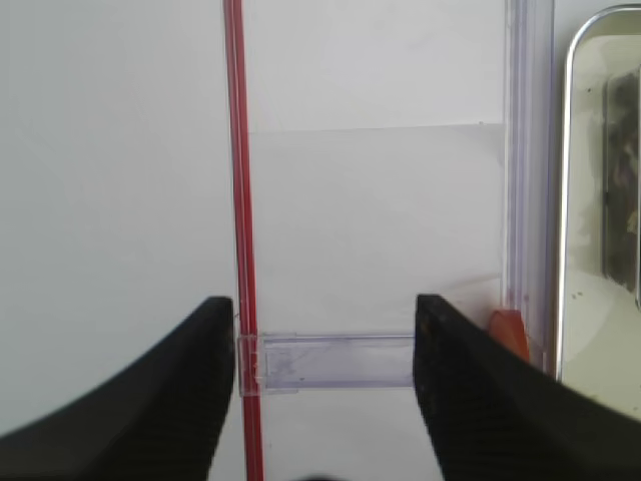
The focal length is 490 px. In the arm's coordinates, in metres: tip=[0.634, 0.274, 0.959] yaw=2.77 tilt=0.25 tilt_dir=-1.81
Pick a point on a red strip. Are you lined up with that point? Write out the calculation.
Red strip: pixel (236, 79)
Spot straight below the gripper: (331, 224)
Error right in the picture ≈ -0.055 m
Error up in the picture ≈ 0.087 m
Picture right, in the arm's axes = (cos(yaw), sin(yaw)) = (cos(2.77), sin(2.77)) = (-0.932, 0.363)
Picture up, in the arm's axes = (-sin(yaw), cos(yaw)) = (-0.363, -0.932)
Move = error right · picture right + error up · picture up = -0.055 · (-0.932, 0.363) + 0.087 · (-0.363, -0.932) = (0.020, -0.101) m
Goal = tip + move = (0.634, 0.274) + (0.020, -0.101) = (0.654, 0.173) m
Length of the move = √(0.020² + (-0.101)²) = 0.103 m
Lined up (within 0.02 m)? 0.103 ≥ 0.02, so no
